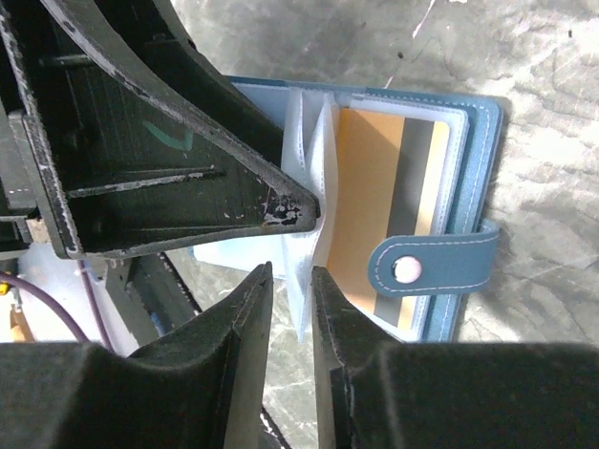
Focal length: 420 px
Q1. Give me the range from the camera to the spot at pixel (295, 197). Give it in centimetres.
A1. ~14.0 centimetres.

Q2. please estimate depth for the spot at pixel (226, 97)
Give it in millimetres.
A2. ~170 millimetres.

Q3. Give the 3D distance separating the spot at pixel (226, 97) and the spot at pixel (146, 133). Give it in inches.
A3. ~1.8 inches.

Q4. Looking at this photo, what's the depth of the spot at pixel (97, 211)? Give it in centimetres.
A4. ~14.4 centimetres.

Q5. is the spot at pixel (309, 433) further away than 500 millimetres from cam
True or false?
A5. False.

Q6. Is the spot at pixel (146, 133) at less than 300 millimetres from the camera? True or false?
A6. True.

